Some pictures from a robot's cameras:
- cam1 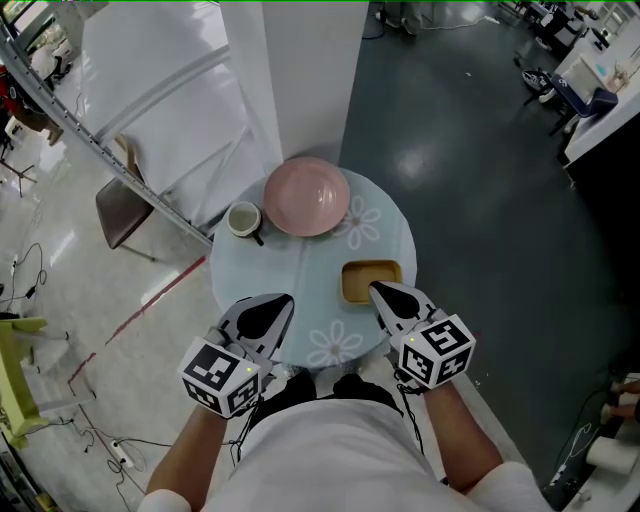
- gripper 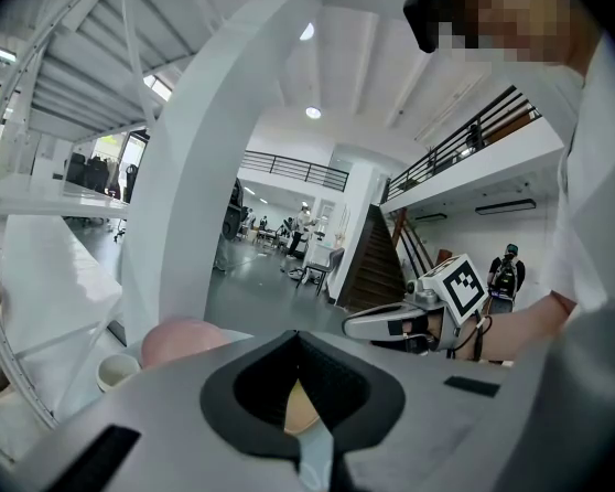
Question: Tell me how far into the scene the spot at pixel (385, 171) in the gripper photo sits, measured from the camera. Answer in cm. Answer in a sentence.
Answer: The spot at pixel (385, 171) in the gripper photo has a depth from the camera of 588 cm.

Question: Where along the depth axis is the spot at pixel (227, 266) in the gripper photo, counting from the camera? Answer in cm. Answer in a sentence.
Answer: Looking through the camera, the spot at pixel (227, 266) in the gripper photo is about 256 cm away.

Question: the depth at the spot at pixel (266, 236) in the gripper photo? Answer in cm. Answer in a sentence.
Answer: The estimated depth of the spot at pixel (266, 236) in the gripper photo from the camera is 540 cm.

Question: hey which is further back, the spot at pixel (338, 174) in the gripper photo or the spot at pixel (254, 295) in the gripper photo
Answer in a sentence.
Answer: Comparing the spot at pixel (254, 295) in the gripper photo and the spot at pixel (338, 174) in the gripper photo, the more distant object is the spot at pixel (338, 174) in the gripper photo.

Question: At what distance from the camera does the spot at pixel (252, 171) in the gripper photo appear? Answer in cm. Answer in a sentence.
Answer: In camera coordinates, the spot at pixel (252, 171) in the gripper photo has a depth of 592 cm.

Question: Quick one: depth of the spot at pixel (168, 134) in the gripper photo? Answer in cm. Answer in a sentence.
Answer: From where the picture was taken, the spot at pixel (168, 134) in the gripper photo is about 33 cm away.

